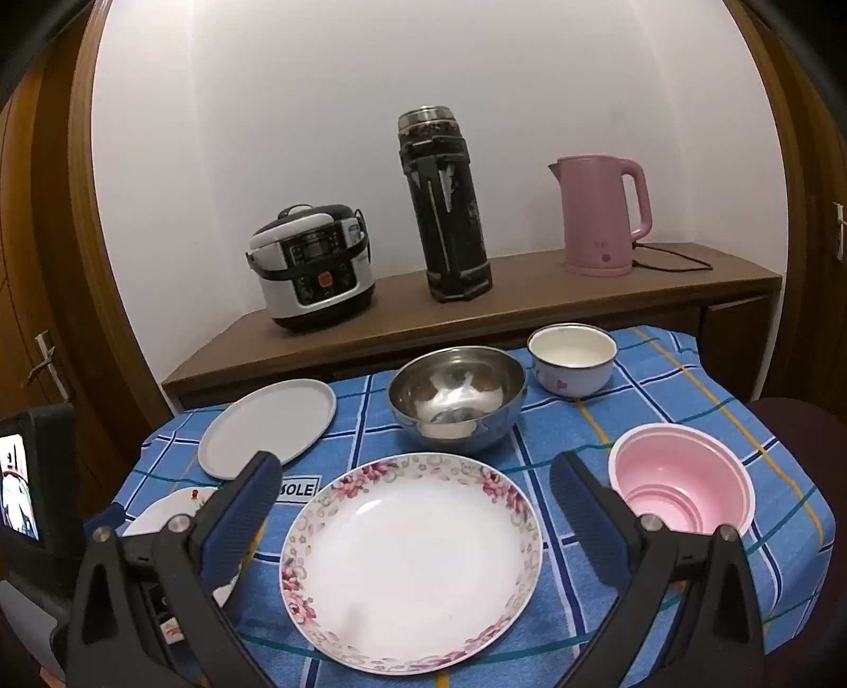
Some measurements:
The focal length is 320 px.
**Question:** If this image had been mistakenly mirrored left-to-right, on which side of the black flask would the pink kettle appear, left or right?
**Answer:** left

**Question:** Suppose someone mistakenly exchanged the positions of the pink kettle and the black flask. Would the black flask end up on the right or left of the pink kettle from this camera's view?
**Answer:** right

**Question:** Going from the bottom of the image toward the top, which do you get to later: the rice cooker or the black flask?
**Answer:** the black flask

**Question:** If y increases upward from the bottom of the image, is the y of the black flask minus the y of the rice cooker negative or positive?
**Answer:** positive

